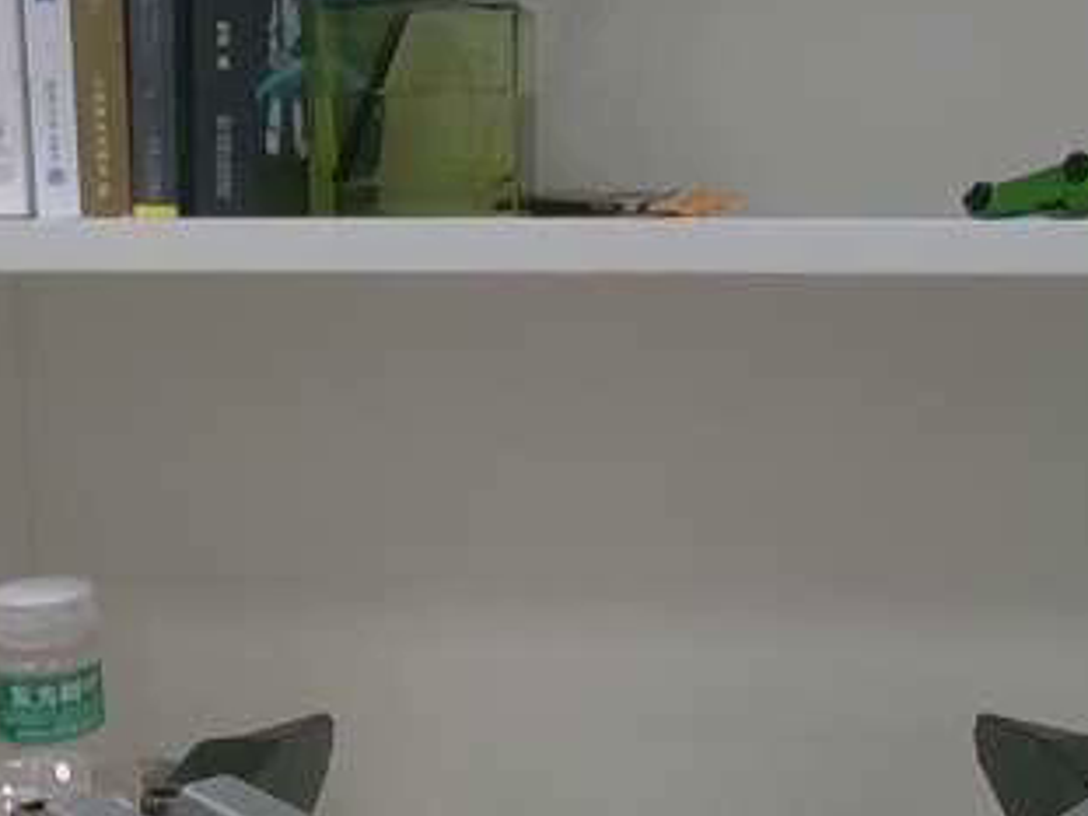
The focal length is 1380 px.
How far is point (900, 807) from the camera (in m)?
0.74
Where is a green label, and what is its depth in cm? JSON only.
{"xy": [33, 705], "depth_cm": 52.9}
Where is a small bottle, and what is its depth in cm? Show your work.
Position in the image: (421, 71)
Edges: (309, 73), (530, 73)
Apparent size = 530 - 309 = 221 px
Actual size ≈ 9.2 cm
Depth = focal length · actual size / apparent size = 1380 · 9.2 / 221 = 57.4 cm
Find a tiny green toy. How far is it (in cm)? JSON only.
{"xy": [1082, 187], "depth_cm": 58.0}
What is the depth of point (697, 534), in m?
0.73
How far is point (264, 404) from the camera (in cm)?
72.9
